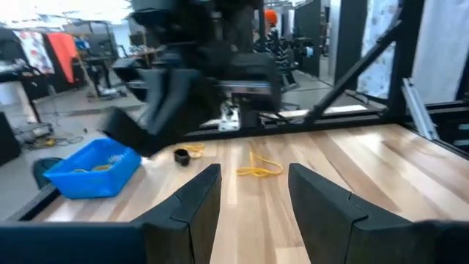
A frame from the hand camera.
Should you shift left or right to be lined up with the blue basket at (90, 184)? left
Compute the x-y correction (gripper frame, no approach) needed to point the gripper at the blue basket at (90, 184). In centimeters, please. 25.0 cm to the left, then 15.5 cm down
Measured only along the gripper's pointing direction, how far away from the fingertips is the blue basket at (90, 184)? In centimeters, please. 23.8 cm
